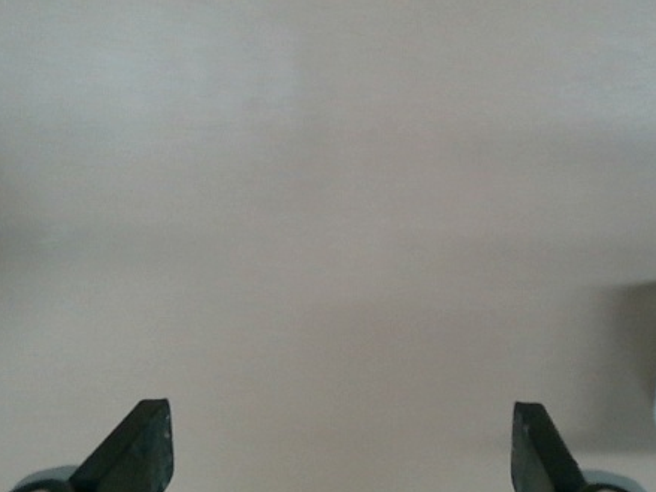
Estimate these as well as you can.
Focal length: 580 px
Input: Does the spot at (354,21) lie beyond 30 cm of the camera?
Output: yep
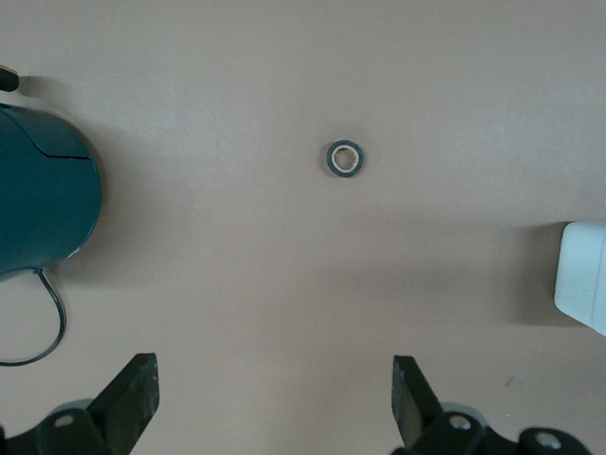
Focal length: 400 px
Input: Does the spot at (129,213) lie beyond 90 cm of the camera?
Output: nope
